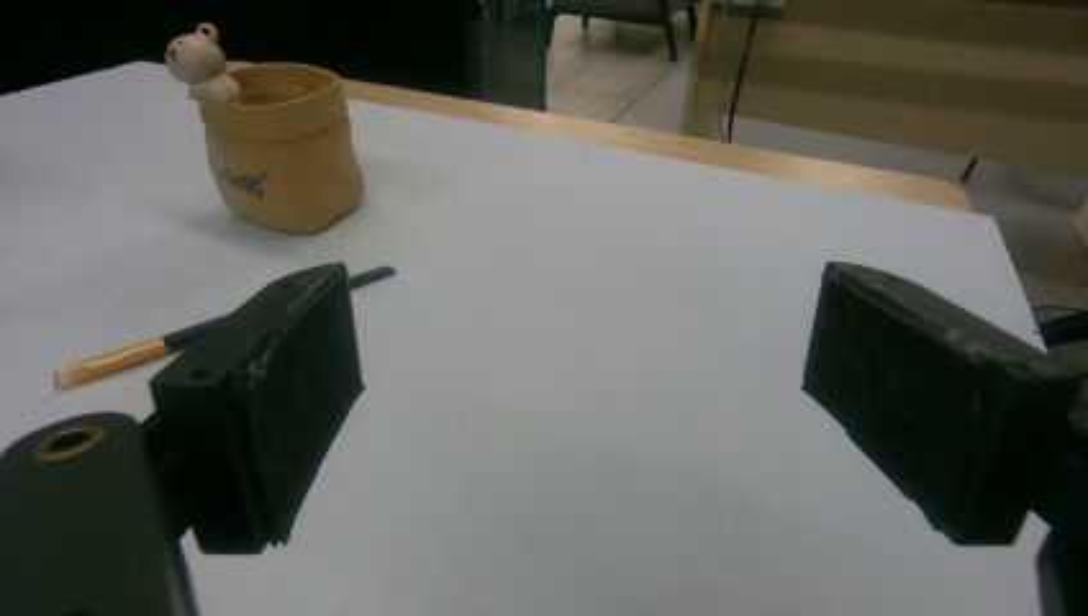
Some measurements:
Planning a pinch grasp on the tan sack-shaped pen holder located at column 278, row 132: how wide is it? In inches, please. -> I'd say 3.1 inches.
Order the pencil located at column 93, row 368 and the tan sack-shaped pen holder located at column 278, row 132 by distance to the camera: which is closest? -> The pencil sits closer.
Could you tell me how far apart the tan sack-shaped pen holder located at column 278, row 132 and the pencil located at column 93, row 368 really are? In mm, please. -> roughly 139 millimeters
